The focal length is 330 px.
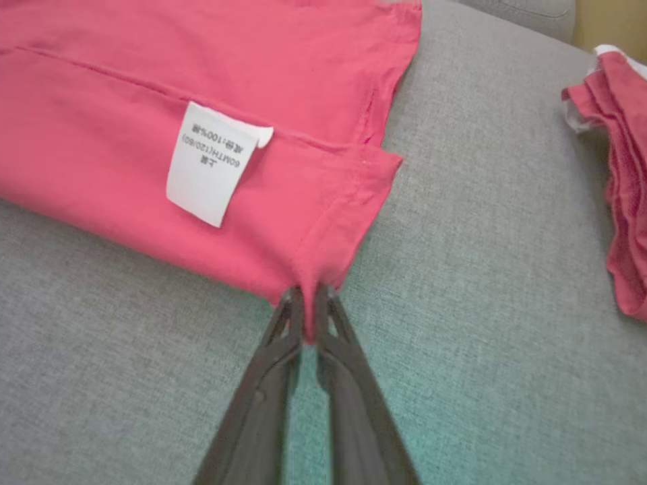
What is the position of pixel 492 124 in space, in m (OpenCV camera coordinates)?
(0.097, -0.068, 0.202)

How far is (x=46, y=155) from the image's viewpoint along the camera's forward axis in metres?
0.14

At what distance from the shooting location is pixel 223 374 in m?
0.12

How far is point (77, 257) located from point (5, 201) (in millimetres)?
44

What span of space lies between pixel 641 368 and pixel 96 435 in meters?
0.22

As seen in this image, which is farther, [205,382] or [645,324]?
[645,324]

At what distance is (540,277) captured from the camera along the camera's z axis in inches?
6.10

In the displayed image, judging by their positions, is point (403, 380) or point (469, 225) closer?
point (403, 380)

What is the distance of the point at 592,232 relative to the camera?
0.17m

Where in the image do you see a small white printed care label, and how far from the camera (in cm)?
[210, 162], 12.6 cm

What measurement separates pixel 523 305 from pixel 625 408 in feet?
0.19

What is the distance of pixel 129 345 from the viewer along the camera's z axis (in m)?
0.12

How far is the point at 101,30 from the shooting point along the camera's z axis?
0.18 metres

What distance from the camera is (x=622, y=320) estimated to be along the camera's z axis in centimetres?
15.2

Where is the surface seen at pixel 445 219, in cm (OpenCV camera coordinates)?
(5.7, -1.1, 16.1)

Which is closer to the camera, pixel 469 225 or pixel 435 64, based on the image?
pixel 469 225

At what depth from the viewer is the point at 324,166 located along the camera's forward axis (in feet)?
0.47

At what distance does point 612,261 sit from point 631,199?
0.03 meters
